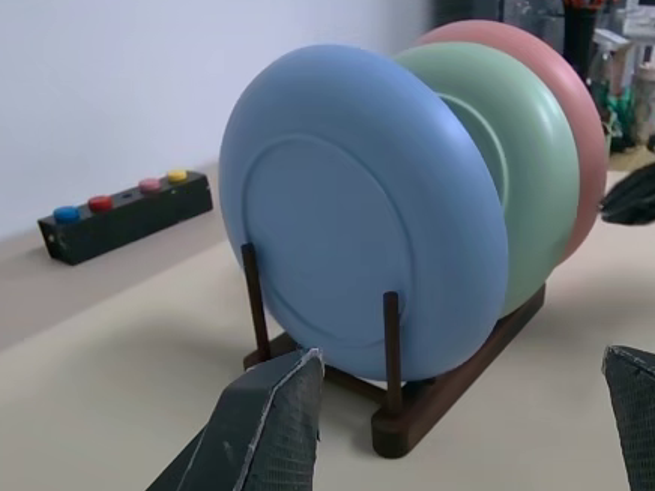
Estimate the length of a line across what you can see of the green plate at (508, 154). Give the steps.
Actual size ≈ 12.9 cm
Opposite edges: (461, 42), (555, 266)
Size in the image = √((555 - 461)² + (266 - 42)²) = 243 px
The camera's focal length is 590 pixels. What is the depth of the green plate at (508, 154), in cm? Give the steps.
Distance = focal length × actual size / size in the image = 590 × 12.9 / 243 = 31.3 cm
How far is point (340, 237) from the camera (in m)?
0.28
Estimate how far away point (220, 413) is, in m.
0.07
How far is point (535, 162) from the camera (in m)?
0.29
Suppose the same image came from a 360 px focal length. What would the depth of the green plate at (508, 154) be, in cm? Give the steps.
Distance = focal length × actual size / size in the image = 360 × 12.9 / 243 = 19.1 cm
